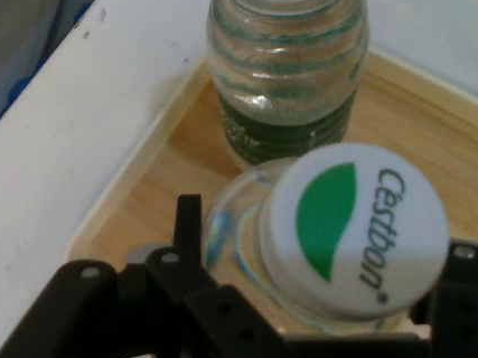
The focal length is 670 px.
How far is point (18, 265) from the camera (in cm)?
36.9
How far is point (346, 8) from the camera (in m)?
0.224
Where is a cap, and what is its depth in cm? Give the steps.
Position in the image: (356, 231)
Endpoints: (260, 232), (448, 232)
Span in the image = 448 − 260 = 188 px
Physical span ≈ 3.7 cm
Depth = focal length × physical span / span in the image = 670 × 3.7 / 188 = 13.2 cm
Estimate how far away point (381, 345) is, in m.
0.111
